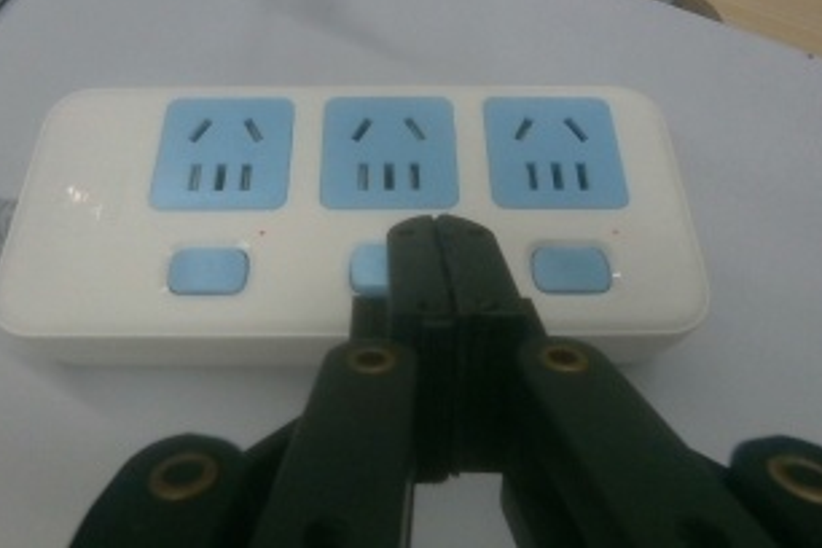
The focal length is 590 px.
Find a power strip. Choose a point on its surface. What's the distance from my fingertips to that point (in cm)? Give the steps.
Where the fingertips would meet: pixel (428, 270), depth ≈ 11.2 cm
Power strip: pixel (216, 200), depth ≈ 14.2 cm
Forward = object depth - fingertip depth = 14.2 - 11.2 = 3.0 cm
Right of the fingertips ≈ -4.9 cm
Down from the fingertips ≈ -1.5 cm
Total distance = √(forward² + right² + down²) = √(3.0² + (-4.9)² + (-1.5)²) = 5.9 cm
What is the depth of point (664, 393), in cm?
15.1
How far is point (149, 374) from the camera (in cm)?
15.2
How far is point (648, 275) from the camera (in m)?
0.134
